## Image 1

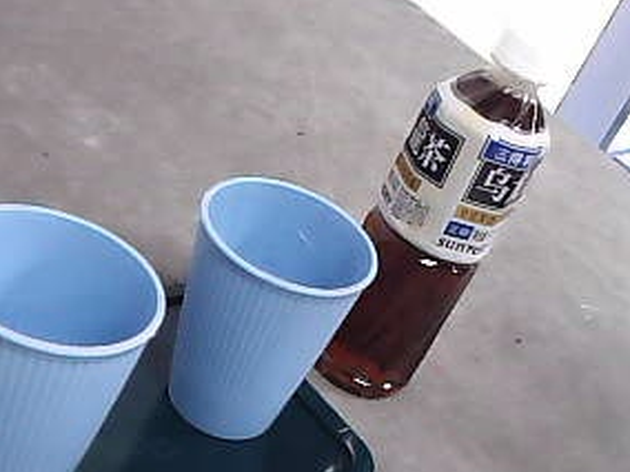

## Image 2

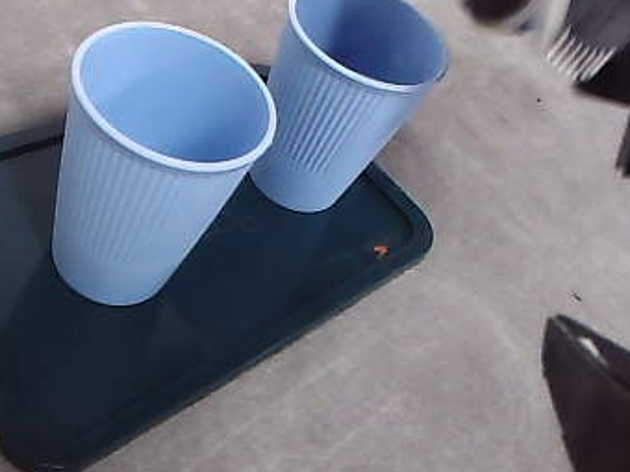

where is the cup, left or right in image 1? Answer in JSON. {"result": "left"}
